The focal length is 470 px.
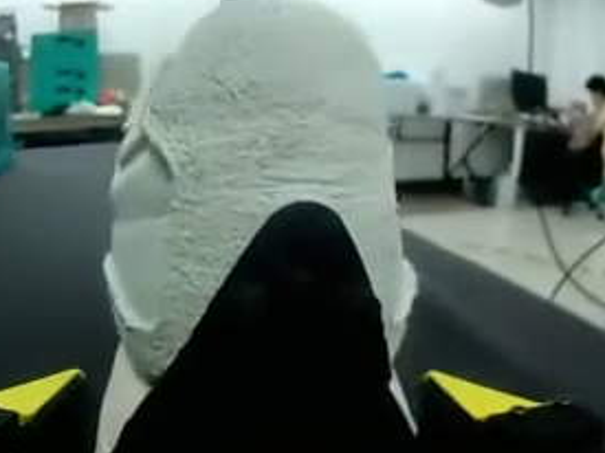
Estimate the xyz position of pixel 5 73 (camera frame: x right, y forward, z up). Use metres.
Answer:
(-0.436, 0.559, 0.225)

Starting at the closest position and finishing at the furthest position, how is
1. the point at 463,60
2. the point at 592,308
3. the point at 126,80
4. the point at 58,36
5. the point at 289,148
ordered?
the point at 289,148
the point at 592,308
the point at 58,36
the point at 126,80
the point at 463,60

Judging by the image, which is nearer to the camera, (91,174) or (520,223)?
(91,174)

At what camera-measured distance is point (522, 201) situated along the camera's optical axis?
3.828m

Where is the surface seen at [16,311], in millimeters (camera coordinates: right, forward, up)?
(-139, 195, -44)

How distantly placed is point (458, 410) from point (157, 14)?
128.78 inches

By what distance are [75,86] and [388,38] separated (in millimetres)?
2404

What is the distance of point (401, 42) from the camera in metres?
3.547

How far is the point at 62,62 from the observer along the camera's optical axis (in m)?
2.363

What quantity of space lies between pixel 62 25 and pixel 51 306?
2.740m

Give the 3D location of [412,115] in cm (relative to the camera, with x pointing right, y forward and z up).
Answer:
(81.6, 328.1, 80.3)

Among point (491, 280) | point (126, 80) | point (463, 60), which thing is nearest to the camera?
point (491, 280)

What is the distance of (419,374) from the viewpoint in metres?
0.167

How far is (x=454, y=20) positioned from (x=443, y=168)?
4.390ft

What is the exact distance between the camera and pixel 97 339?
183 mm

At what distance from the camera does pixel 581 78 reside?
4053 millimetres

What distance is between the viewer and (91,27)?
2391 mm

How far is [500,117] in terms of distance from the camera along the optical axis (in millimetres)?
3652

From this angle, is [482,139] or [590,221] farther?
[482,139]

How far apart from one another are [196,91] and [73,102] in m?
2.812

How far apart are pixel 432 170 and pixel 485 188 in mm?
498

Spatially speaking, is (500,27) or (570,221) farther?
(500,27)

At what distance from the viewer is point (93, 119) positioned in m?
2.248
